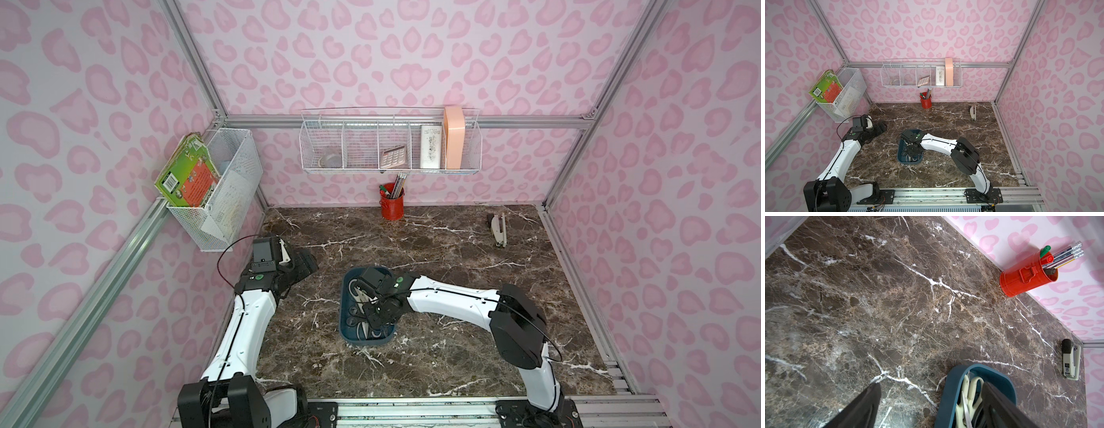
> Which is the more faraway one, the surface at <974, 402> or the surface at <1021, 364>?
the surface at <1021, 364>
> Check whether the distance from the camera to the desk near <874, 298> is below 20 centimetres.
no
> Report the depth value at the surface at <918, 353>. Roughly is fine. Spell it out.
twenty-six centimetres
